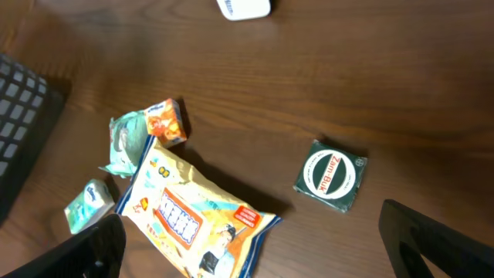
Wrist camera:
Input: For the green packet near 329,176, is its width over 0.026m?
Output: Yes
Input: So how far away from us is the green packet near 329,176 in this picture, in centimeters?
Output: Roughly 27.9cm
